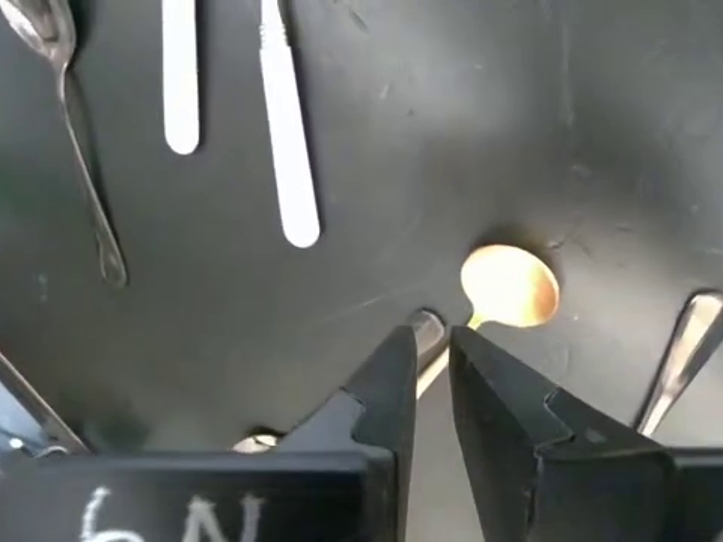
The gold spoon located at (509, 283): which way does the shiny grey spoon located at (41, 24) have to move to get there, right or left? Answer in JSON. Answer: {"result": "right"}
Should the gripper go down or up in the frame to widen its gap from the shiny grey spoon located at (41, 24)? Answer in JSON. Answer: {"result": "down"}
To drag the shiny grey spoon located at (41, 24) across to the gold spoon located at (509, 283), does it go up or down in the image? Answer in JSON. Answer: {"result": "down"}
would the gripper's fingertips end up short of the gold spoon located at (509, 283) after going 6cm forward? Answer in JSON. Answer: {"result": true}
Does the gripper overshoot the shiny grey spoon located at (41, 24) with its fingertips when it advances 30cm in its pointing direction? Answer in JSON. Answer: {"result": true}
